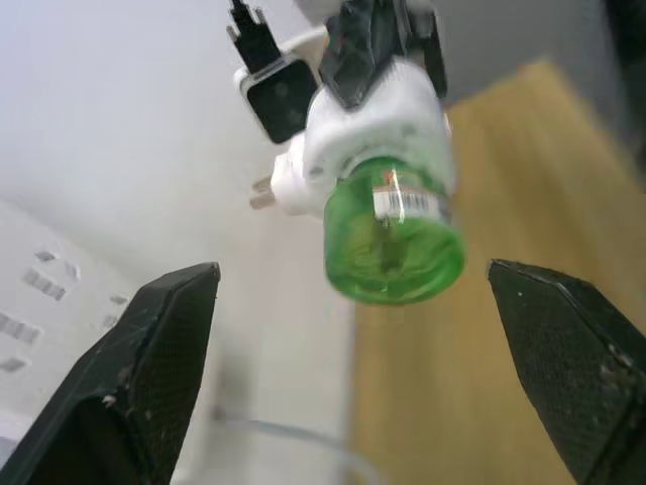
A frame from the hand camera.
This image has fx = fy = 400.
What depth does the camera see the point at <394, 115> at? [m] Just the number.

0.120

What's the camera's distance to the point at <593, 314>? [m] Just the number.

0.068

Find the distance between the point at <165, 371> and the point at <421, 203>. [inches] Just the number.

3.0

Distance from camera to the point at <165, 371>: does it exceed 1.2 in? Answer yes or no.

yes

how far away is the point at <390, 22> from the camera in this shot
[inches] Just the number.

5.9

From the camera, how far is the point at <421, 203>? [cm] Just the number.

11.0

